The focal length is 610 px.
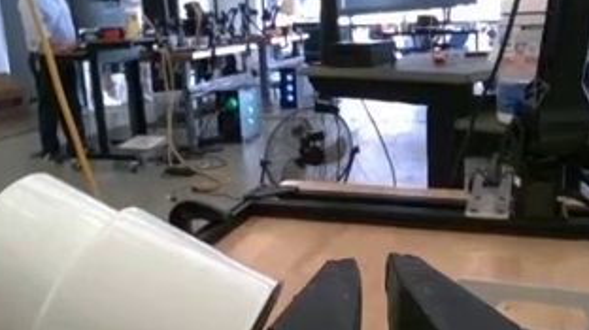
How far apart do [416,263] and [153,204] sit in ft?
12.12

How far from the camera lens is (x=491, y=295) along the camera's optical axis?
1.337ft

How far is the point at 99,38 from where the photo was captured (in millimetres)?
4392

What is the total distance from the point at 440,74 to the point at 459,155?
6.30 inches

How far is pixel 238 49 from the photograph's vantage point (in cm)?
490.6

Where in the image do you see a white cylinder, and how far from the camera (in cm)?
[108, 291], 29.5 cm

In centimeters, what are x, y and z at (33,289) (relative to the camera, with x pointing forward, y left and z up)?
(29.8, 12.6, -6.0)

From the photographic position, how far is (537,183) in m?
0.71

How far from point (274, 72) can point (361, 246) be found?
14.784 ft

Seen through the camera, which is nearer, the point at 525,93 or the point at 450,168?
the point at 525,93

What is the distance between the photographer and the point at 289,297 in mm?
596

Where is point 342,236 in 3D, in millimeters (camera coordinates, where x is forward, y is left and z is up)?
(745, -59, -87)

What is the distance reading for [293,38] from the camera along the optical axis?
5089 mm

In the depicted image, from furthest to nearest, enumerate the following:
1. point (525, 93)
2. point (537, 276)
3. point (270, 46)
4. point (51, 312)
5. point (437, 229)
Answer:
point (270, 46), point (437, 229), point (525, 93), point (537, 276), point (51, 312)

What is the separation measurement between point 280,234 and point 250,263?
9.2 cm

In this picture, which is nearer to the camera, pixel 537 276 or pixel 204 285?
pixel 204 285

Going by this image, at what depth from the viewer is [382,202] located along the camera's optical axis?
832 millimetres

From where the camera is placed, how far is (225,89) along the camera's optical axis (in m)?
4.89
